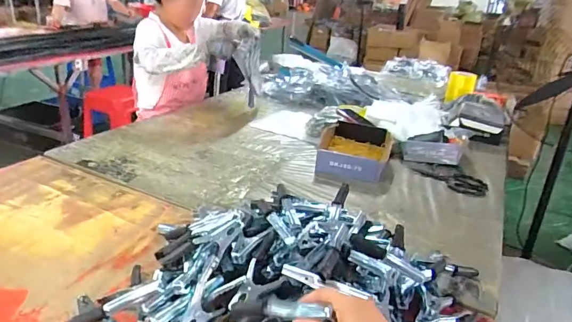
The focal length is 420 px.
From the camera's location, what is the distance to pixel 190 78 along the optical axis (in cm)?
181.3

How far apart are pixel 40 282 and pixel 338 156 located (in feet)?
2.685

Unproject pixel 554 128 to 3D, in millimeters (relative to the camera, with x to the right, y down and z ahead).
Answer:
(1284, -156, 2023)

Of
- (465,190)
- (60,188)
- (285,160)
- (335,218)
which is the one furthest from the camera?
(285,160)

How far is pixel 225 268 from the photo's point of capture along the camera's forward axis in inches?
31.85

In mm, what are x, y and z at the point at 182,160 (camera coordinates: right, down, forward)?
(-313, -2, 1281)

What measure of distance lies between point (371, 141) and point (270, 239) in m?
0.833

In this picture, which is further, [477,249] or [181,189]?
[181,189]

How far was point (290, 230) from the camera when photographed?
0.749 m

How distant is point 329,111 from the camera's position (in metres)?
1.653

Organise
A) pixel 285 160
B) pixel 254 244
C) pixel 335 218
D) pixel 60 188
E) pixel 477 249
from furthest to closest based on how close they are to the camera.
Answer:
pixel 285 160 > pixel 60 188 > pixel 477 249 > pixel 335 218 > pixel 254 244

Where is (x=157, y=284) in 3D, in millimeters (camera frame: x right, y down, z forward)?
(-201, 195, 665)

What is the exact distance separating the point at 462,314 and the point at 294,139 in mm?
921

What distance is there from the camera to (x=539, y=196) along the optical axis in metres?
2.132

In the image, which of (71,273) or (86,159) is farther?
(86,159)

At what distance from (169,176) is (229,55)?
65.1 cm

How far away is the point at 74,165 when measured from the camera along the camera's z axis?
1214 mm

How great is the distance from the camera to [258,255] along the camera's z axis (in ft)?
2.366

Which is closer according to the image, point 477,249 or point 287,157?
point 477,249

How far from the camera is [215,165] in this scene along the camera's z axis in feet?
4.163

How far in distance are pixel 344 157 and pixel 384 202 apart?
187 mm

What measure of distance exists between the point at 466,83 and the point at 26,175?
1.921 metres

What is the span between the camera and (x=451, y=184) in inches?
49.43
